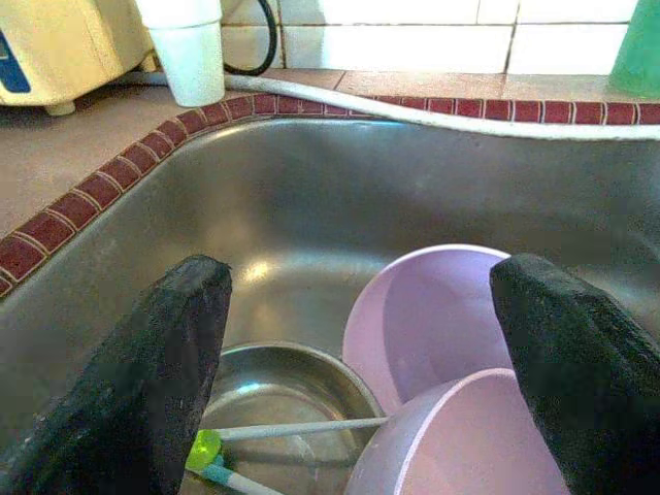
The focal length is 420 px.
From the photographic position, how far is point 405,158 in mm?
294

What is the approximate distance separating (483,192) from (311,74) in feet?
0.571

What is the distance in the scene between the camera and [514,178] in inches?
11.20

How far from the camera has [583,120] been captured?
0.272 m

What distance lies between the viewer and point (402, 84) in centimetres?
32.9

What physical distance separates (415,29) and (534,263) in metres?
0.304

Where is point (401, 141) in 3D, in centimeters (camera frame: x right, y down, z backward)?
(5.1, -7.0, -28.9)

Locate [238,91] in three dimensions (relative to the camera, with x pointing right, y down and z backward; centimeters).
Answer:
(-7.0, -11.7, -31.9)

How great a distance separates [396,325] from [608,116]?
0.197 meters

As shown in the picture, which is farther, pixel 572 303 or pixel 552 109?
pixel 552 109

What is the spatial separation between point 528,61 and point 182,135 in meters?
0.275

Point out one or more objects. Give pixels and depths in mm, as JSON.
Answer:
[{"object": "steel bowl", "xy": [279, 392], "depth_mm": 265}, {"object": "green-tipped utensil", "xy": [207, 450], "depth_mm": 236}]

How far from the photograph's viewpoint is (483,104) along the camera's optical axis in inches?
11.37

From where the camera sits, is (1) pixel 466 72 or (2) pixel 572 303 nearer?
(2) pixel 572 303

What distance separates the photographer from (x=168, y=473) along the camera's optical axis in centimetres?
6.7

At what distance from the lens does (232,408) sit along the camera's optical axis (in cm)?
25.9

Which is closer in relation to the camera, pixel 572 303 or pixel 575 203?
pixel 572 303

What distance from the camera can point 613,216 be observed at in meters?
0.284
